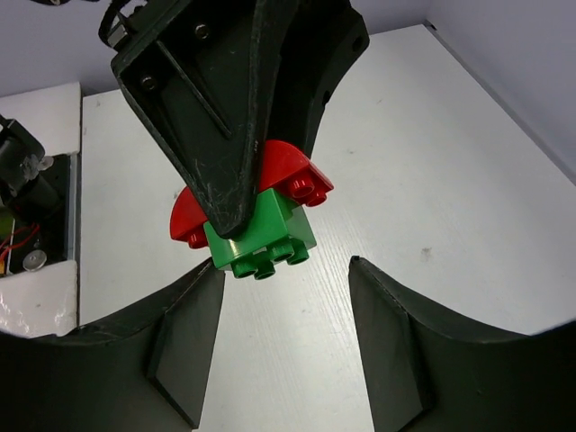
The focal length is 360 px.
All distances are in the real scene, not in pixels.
Going straight from point 521,307 to point 379,315 covers 41 cm.
The green brick @ 261,236 appears at a camera distance of 12 cm.
From where the picture was taken, point 454,161 is about 54 cm away.
The image puts point 111,94 at a depth of 65 cm.
